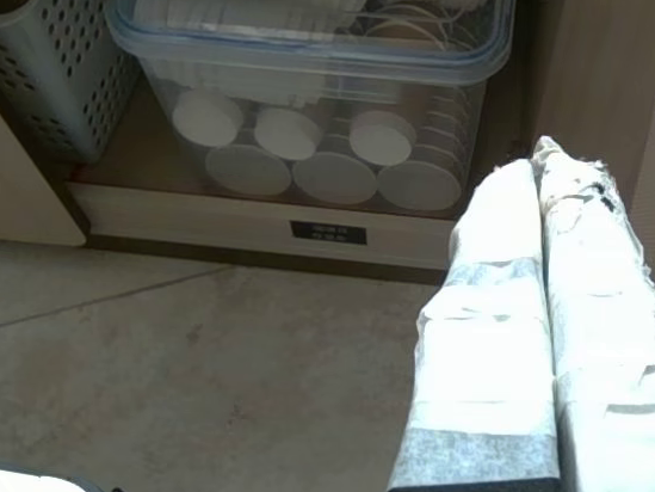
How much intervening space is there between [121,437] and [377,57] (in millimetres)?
419

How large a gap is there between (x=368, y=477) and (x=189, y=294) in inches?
10.10

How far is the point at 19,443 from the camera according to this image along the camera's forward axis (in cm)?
74.4

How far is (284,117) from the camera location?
64.4 centimetres

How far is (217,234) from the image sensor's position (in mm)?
759

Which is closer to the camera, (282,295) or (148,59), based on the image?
(148,59)

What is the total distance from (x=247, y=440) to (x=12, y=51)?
37.6 centimetres

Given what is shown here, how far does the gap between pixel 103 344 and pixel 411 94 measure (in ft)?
1.313

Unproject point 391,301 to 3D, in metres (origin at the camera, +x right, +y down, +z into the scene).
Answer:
(0.067, 0.055, 0.777)

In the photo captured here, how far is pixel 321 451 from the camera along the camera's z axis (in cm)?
70.7

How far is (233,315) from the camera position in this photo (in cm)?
78.5

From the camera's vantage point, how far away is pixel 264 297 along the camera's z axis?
2.601 ft

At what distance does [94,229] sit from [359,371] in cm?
28.5

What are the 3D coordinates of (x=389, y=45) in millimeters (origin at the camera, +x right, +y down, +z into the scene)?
(45, -141, 542)

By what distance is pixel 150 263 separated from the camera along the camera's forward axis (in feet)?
2.707

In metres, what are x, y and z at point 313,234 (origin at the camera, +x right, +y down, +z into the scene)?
(-0.010, -0.011, 0.726)

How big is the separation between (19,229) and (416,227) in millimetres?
368

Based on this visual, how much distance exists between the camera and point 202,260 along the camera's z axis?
0.820 meters

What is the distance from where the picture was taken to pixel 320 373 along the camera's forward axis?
74.6 cm

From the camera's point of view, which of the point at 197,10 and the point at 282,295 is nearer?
the point at 197,10
